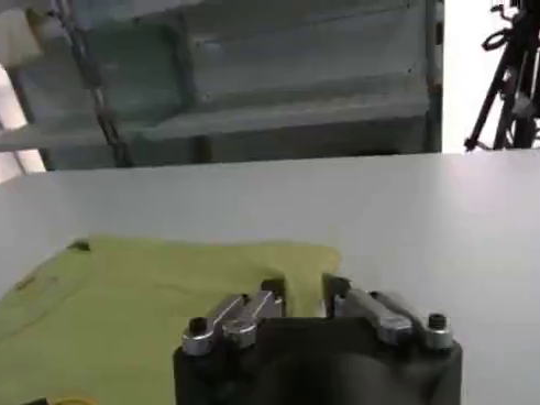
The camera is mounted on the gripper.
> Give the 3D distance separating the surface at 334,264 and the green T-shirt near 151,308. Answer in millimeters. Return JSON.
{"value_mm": 148}
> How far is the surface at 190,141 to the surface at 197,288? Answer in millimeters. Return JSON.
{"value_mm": 1306}
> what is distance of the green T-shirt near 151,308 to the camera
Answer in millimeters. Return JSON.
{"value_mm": 291}
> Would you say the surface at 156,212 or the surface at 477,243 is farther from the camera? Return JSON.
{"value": "surface at 156,212"}
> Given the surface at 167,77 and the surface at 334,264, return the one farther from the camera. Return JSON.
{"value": "surface at 167,77"}
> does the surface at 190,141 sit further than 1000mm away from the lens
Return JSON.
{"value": true}
